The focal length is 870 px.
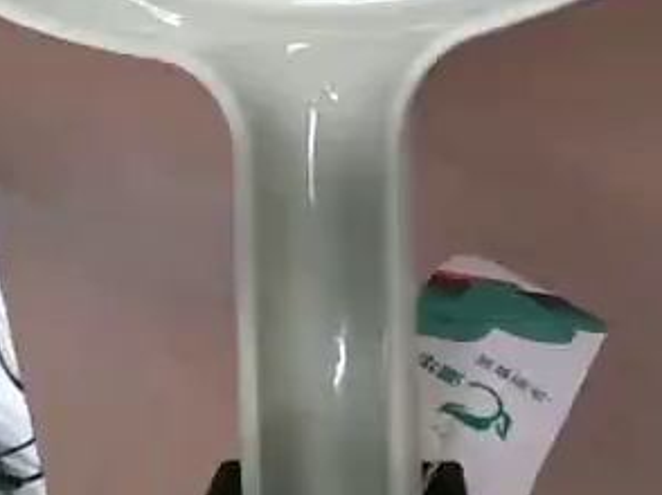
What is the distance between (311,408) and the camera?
14.2 centimetres

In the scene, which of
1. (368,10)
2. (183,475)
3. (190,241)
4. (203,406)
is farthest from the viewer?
(183,475)

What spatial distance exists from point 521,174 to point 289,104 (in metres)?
0.325

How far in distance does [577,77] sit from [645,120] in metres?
0.038

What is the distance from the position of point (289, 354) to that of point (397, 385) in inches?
0.71

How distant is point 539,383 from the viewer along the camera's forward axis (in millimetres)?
512

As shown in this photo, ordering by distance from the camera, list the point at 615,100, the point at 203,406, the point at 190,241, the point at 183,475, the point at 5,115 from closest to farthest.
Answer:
the point at 615,100 < the point at 190,241 < the point at 5,115 < the point at 203,406 < the point at 183,475

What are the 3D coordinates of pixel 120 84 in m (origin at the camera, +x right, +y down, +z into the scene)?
(-0.137, -0.107, 0.575)

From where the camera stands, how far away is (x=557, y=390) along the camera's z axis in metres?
0.507

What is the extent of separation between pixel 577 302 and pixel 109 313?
386mm

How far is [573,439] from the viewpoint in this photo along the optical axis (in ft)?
1.704

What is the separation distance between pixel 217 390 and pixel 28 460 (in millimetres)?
317

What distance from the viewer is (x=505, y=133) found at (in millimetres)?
445

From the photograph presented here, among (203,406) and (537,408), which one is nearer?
(537,408)

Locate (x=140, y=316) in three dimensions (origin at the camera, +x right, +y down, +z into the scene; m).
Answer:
(-0.144, 0.051, 0.682)

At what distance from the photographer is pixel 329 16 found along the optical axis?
174 millimetres

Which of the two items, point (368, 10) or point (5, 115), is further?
point (5, 115)

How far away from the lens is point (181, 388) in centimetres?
70.1

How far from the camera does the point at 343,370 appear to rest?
0.143m

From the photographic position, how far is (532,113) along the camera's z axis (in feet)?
1.418

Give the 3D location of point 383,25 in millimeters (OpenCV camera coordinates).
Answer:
(10, -42, 161)

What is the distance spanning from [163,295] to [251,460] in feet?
1.739

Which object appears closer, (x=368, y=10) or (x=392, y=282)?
(x=392, y=282)
